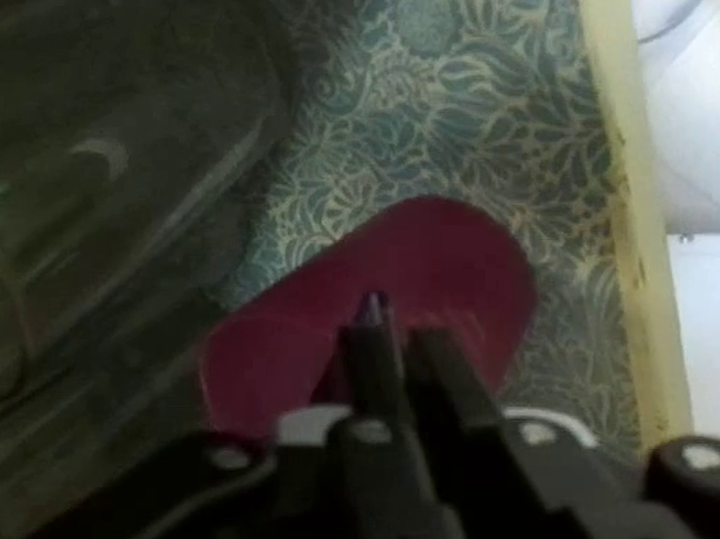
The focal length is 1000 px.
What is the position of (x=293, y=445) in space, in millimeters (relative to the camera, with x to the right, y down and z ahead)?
(-9, 24, 134)

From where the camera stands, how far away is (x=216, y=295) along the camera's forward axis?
1.328 feet

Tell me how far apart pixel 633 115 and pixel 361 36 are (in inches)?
3.08

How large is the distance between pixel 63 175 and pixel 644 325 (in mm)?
170

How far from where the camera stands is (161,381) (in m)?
0.45

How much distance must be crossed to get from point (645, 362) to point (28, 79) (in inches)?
7.60

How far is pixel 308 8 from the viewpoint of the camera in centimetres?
30.3

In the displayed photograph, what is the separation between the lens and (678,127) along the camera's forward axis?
2.171 feet

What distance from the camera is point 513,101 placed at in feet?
0.93

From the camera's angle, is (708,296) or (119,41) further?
(708,296)

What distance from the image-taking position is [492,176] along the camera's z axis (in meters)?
0.30

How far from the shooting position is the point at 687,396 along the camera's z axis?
0.33 metres

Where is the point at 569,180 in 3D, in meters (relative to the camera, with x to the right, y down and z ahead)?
(0.056, -0.024, 0.289)

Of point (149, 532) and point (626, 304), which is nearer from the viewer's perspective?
point (149, 532)

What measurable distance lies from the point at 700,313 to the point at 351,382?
19.26 inches

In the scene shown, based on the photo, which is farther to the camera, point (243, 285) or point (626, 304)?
point (243, 285)

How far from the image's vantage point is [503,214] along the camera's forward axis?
30.7cm

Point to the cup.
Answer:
[454, 258]
